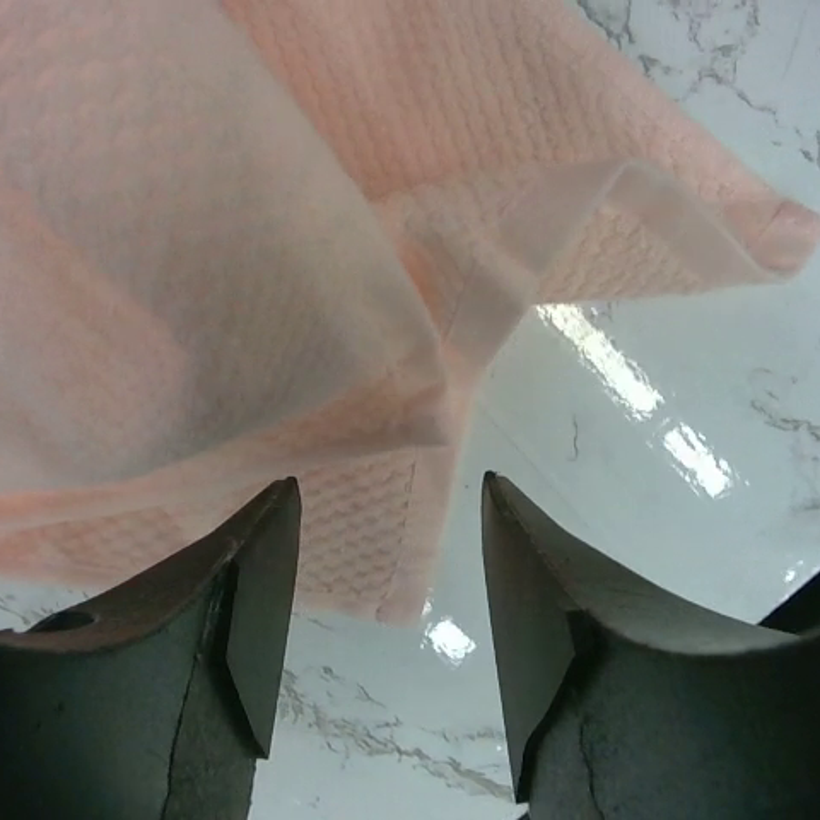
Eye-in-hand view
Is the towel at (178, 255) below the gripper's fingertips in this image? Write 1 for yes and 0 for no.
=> 0
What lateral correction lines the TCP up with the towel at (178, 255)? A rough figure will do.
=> 2 in left
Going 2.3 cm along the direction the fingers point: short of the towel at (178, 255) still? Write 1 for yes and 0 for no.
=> 1
